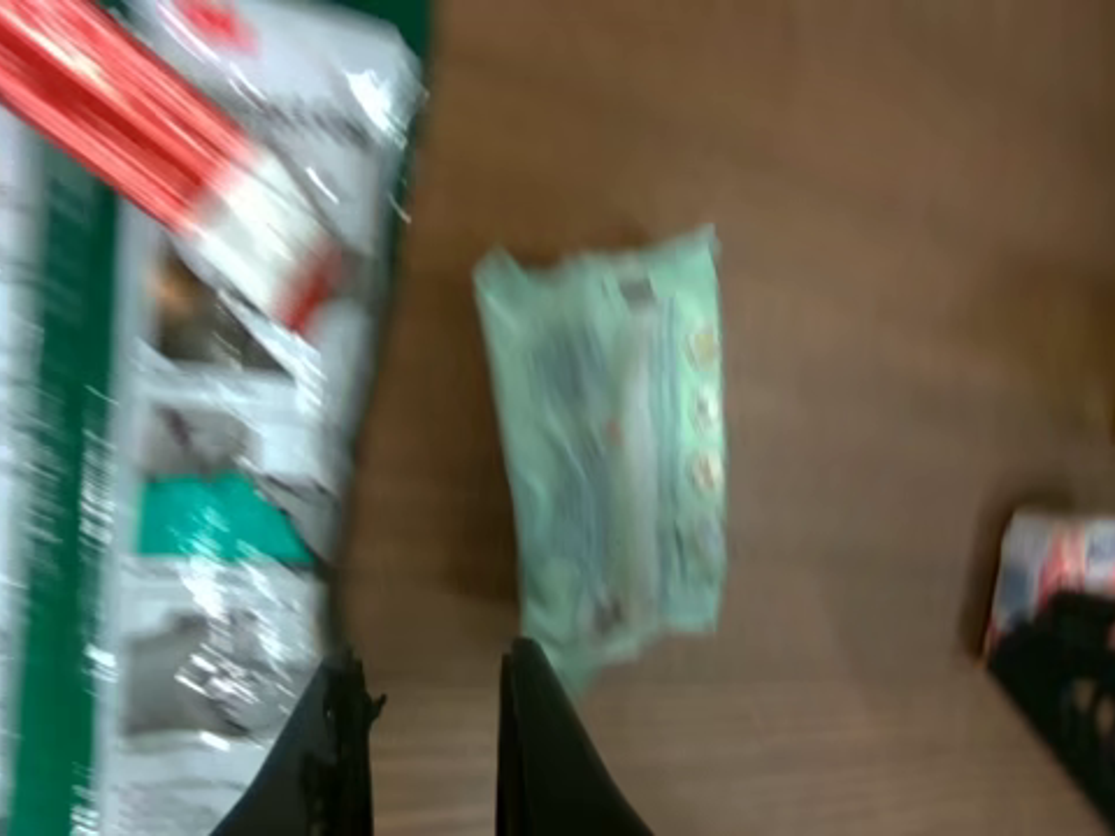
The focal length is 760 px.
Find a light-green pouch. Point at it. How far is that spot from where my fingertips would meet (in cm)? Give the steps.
Where the fingertips would meet: at (447, 685), depth ≈ 9.5 cm
Light-green pouch: at (605, 323), depth ≈ 19.8 cm
Forward = object depth − fingertip depth = 19.8 − 9.5 = 10.3 cm
Right of the fingertips ≈ 4.0 cm
Down from the fingertips ≈ -5.9 cm
Total distance = √(forward² + right² + down²) = √(10.3² + 4.0² + (-5.9)²) = 12.5 cm
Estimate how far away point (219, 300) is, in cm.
17.3
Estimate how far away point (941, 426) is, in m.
0.298
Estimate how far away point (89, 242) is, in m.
0.163
